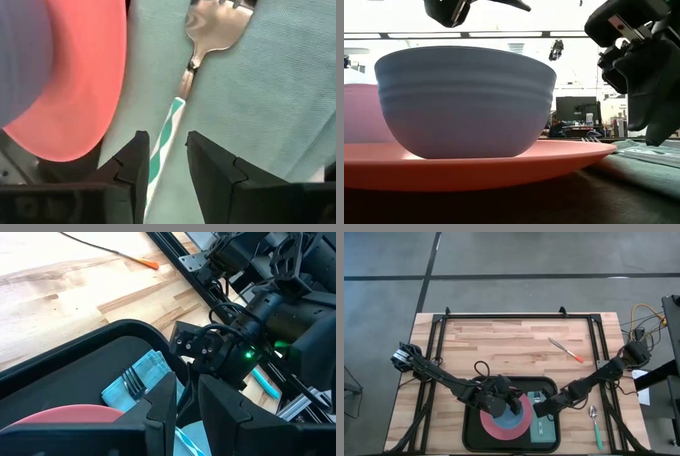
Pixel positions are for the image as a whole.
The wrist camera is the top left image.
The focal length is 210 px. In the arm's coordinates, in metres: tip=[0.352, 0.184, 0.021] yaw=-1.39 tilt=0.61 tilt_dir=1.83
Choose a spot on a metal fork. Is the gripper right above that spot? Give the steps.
Metal fork: pixel (213, 24)
Going straight down, the gripper lands at: (183, 132)
Error right in the picture ≈ 0.009 m
Error up in the picture ≈ 0.056 m
Picture right, in the arm's axes = (cos(yaw), sin(yaw)) = (cos(-1.39), sin(-1.39)) = (0.180, -0.984)
Picture up, in the arm's axes = (-sin(yaw), cos(yaw)) = (0.984, 0.180)
Move = error right × picture right + error up × picture up = 0.009 × (0.180, -0.984) + 0.056 × (0.984, 0.180) = (0.057, 0.001) m
New position = tip + move = (0.352, 0.184) + (0.057, 0.001) = (0.409, 0.185) m
Length of the move = √(0.057² + 0.001²) = 0.057 m
Lined up (within 0.02 m)? 0.057 ≥ 0.02, so no
